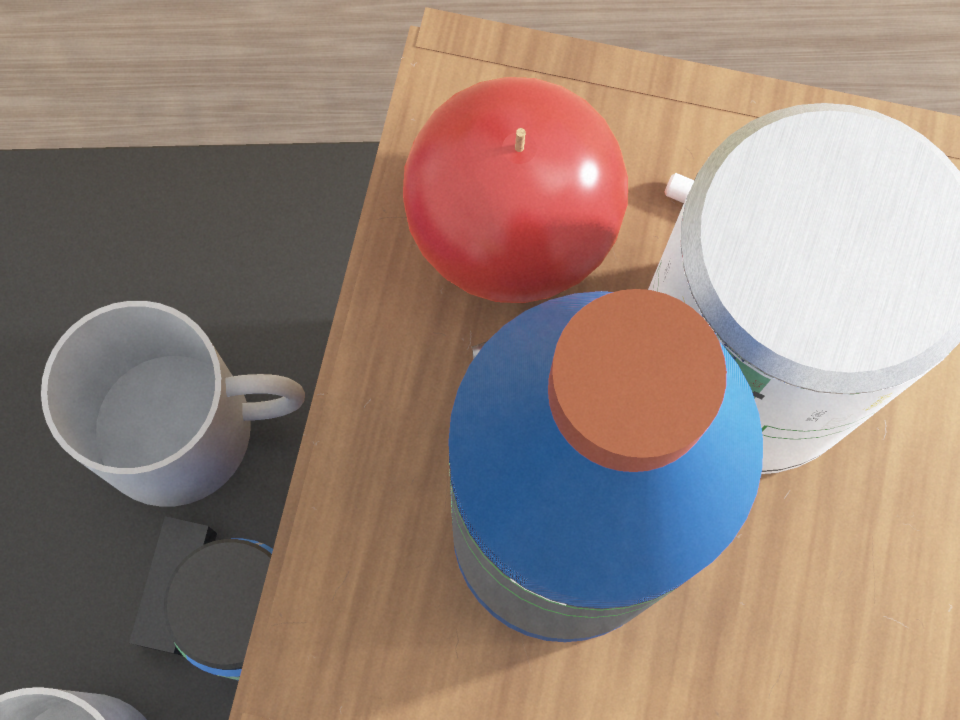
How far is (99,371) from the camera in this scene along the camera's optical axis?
74.6 cm

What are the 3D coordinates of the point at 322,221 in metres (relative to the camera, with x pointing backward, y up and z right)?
(-0.808, 0.082, -0.094)

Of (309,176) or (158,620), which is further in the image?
(309,176)

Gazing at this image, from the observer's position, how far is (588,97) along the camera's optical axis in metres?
0.452

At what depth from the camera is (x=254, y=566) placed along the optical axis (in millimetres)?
643

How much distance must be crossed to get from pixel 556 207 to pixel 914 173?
0.323 ft

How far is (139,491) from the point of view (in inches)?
28.17

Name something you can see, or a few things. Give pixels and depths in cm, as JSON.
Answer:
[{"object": "can", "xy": [821, 267], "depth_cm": 32.0}, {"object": "mug", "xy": [154, 403], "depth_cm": 77.3}]

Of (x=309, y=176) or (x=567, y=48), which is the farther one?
(x=309, y=176)

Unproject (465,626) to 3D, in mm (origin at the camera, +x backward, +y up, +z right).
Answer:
(-405, -79, -4)

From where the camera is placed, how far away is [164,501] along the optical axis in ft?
2.446

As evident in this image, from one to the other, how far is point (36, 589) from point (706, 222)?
543mm

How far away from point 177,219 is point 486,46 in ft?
1.299

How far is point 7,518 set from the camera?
75.9 centimetres

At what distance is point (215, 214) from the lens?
2.652 ft

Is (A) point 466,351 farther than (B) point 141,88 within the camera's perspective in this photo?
No

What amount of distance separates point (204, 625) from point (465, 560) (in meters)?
0.310

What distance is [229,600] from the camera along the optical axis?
63.8 centimetres
